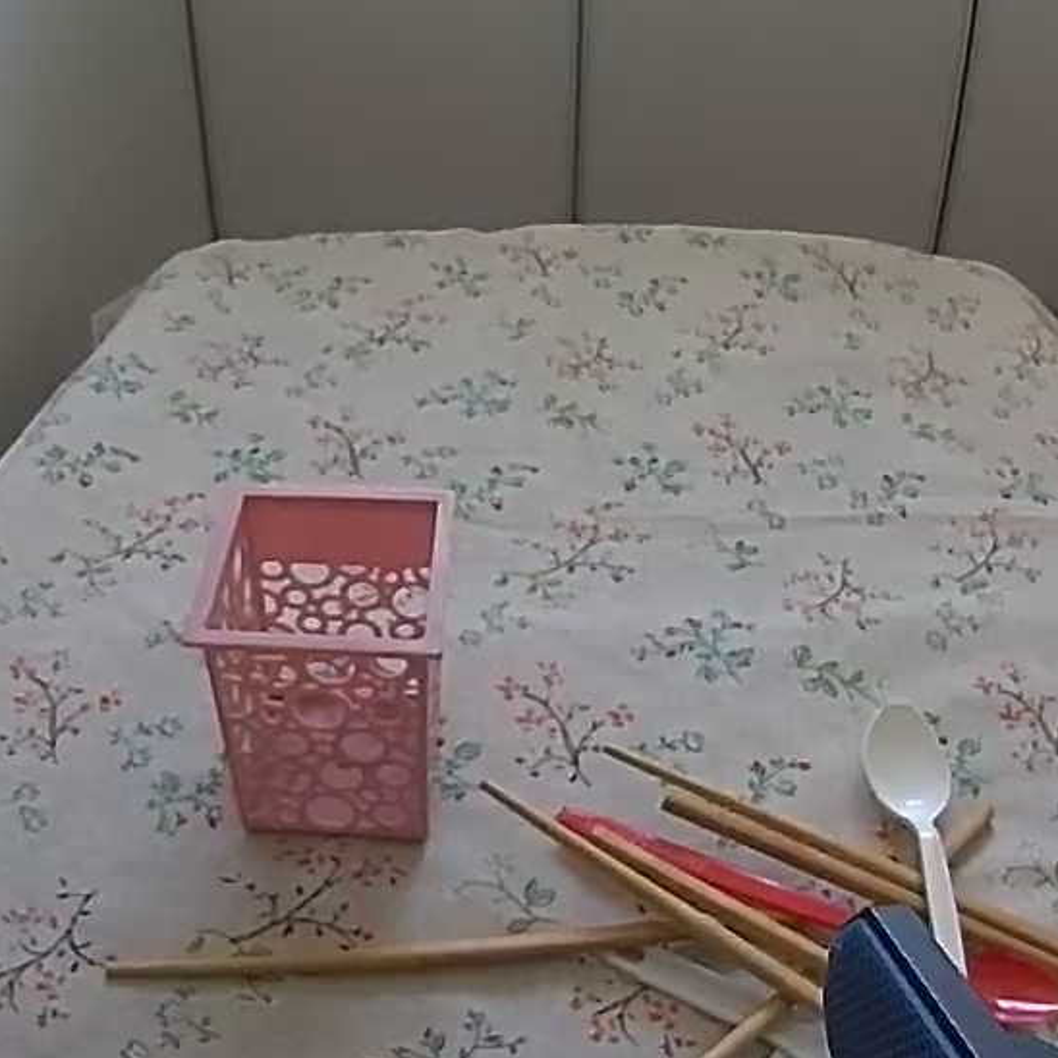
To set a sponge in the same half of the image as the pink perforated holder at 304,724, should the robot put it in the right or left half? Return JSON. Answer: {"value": "left"}
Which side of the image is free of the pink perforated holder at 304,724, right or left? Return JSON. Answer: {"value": "right"}
